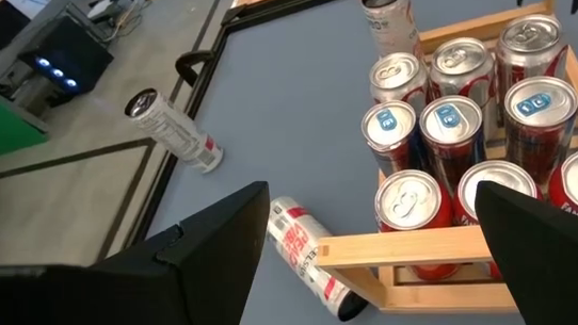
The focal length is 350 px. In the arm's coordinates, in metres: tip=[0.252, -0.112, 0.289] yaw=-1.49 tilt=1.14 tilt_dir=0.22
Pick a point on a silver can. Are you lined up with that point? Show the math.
Silver can: pixel (463, 68)
Where the gripper would land if it went straight down: below the image
Gap right in the image ≈ 0.075 m
Gap up in the image ≈ 0.226 m
Image right, in the arm's axes = (cos(yaw), sin(yaw)) = (cos(-1.49), sin(-1.49)) = (0.081, -0.997)
Image up, in the arm's axes = (-sin(yaw), cos(yaw)) = (0.997, 0.081)
Move = gap right * image right + gap up * image up = 0.075 * (0.081, -0.997) + 0.226 * (0.997, 0.081) = (0.231, -0.056) m
New position = tip + move = (0.252, -0.112) + (0.231, -0.056) = (0.483, -0.168) m
Length of the move = sqrt(0.231^2 + (-0.056)^2) = 0.238 m
Lined up (within 0.02 m)? 0.238 >= 0.02, so no
